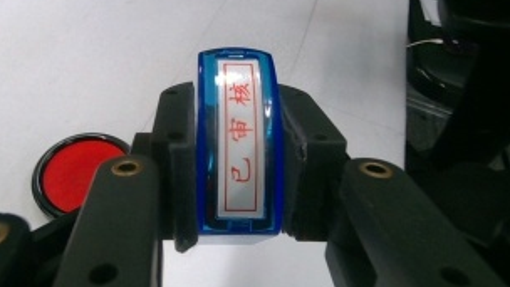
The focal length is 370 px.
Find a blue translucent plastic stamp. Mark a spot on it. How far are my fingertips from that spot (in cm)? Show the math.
Where the fingertips would meet: at (222, 133), depth ≈ 10.8 cm
Blue translucent plastic stamp: at (239, 123), depth ≈ 7.9 cm
Forward = object depth - fingertip depth = 7.9 - 10.8 = -2.9 cm
Right of the fingertips ≈ 0.2 cm
Down from the fingertips ≈ -0.1 cm
Total distance = √(forward² + right² + down²) = √((-2.9)² + 0.2² + (-0.1)²) = 2.9 cm
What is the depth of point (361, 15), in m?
0.409
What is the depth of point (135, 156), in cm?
8.1
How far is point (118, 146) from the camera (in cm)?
24.8
